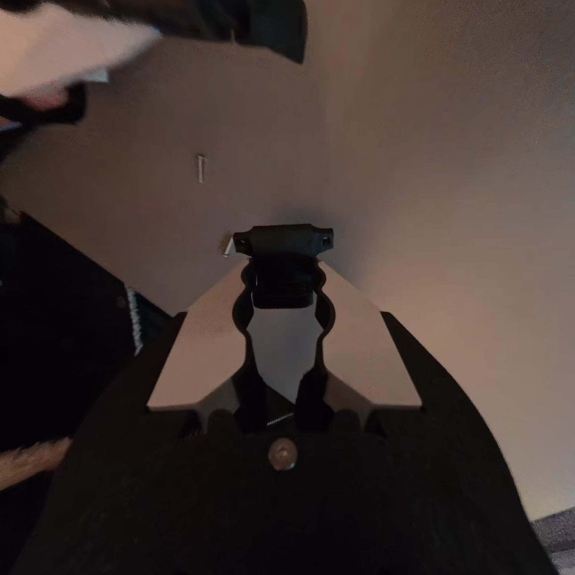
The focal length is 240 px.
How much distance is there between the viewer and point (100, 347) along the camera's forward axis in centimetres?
29.4

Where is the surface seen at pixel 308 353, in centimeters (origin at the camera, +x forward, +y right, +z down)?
(22.2, 2.0, 6.1)

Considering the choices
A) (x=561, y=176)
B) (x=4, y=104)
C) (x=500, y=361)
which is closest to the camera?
(x=4, y=104)

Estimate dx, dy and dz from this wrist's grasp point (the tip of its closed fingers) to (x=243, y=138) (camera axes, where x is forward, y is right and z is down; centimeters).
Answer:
(2.0, -3.1, -9.1)

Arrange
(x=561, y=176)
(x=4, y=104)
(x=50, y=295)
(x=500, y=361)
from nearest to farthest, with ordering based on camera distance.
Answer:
(x=4, y=104)
(x=561, y=176)
(x=500, y=361)
(x=50, y=295)

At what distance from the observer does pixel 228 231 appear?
200 mm

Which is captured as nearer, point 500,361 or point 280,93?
point 280,93

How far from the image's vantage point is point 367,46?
0.139 meters

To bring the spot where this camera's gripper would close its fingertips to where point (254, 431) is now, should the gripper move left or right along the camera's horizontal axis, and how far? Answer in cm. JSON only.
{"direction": "left", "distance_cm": 3.4}

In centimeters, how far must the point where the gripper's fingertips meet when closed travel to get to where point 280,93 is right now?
11.1

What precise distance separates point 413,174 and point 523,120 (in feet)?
0.189

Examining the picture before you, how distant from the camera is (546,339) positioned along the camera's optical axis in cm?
16.8

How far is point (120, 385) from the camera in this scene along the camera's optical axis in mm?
67

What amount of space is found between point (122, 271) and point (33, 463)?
19.7 centimetres

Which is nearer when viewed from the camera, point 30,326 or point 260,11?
point 260,11

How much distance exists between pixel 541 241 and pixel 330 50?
174 mm

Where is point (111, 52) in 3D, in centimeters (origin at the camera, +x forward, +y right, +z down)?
(8.5, -6.2, -8.3)

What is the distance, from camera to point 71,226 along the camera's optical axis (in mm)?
238

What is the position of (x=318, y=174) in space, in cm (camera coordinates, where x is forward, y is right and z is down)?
(16.8, 2.2, -7.9)

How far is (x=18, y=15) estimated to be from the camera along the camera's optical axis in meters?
0.077

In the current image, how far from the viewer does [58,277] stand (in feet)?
0.910

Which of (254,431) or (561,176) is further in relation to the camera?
(254,431)

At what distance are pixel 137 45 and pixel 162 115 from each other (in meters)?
0.111

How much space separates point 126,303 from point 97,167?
0.487ft

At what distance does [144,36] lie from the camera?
8.4cm

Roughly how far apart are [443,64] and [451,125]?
0.031m

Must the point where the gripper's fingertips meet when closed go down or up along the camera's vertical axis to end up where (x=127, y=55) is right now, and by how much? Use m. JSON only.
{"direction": "up", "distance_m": 0.069}
